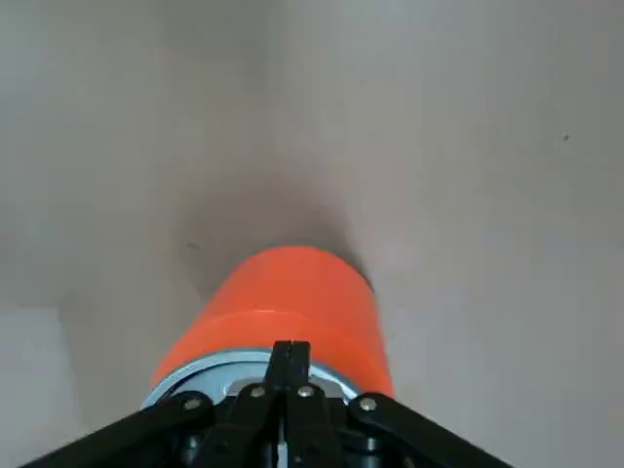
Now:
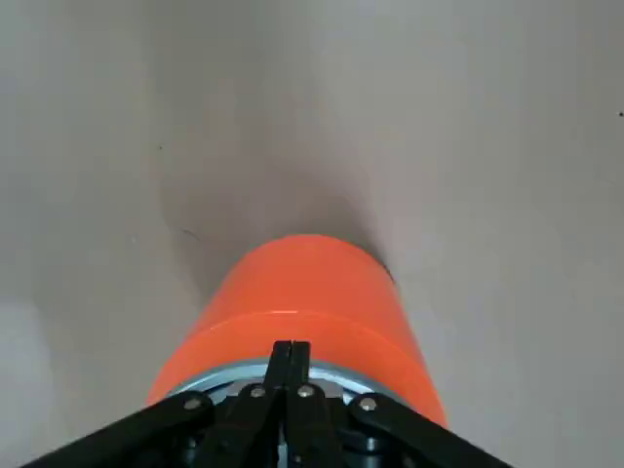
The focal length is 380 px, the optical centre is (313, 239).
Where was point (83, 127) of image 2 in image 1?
[96, 151]
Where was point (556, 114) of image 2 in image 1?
[506, 134]
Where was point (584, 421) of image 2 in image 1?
[546, 409]
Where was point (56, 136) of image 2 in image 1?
[72, 159]
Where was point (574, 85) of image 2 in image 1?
[520, 109]
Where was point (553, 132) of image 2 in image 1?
[504, 149]
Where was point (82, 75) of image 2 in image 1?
[95, 107]
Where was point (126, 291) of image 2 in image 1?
[133, 293]
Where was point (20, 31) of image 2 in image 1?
[45, 72]
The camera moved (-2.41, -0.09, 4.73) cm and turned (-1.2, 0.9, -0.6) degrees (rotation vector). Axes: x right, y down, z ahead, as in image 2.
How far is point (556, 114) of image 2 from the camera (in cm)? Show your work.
Match in image 1: (506, 134)
Lens distortion: small
Corrected for the turn = (506, 134) rotated by (1.2, -0.9, 0.6) degrees = (501, 128)
Parallax in x = 501 - 556 = -55 px
Pixels from centre = 501 - 313 = 188 px
Depth = (focal length * move right - pixels from centre * move ahead) / parallax = (380 * (-2.41) - 188 * 4.73) / (-55) = (-915.8 - 889.24) / (-55) = -1805.04 / (-55) = 32.8 cm
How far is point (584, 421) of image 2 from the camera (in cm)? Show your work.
Match in image 1: (546, 409)
Lens distortion: small
Corrected for the turn = (546, 409) rotated by (1.2, -0.9, 0.6) degrees = (534, 400)
Parallax in x = 534 - 584 = -50 px
Pixels from centre = 534 - 313 = 221 px
Depth = (focal length * move right - pixels from centre * move ahead) / parallax = (380 * (-2.41) - 221 * 4.73) / (-50) = (-915.8 - 1045.33) / (-50) = -1961.13 / (-50) = 39.2 cm
